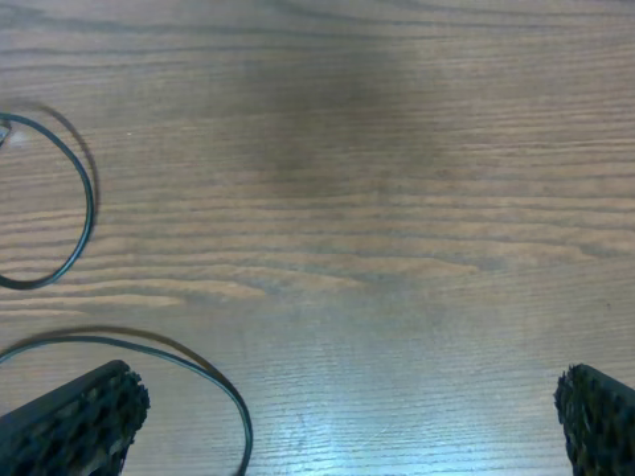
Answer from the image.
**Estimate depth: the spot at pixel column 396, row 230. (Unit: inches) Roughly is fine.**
13 inches

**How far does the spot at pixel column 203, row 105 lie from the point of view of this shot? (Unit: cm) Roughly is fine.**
34 centimetres

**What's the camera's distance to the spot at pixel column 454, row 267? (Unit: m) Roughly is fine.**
0.31 metres

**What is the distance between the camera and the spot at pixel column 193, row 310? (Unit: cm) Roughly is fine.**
33 centimetres

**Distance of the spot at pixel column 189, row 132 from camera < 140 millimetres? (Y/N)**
N

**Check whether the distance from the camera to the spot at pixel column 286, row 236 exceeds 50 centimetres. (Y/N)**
N

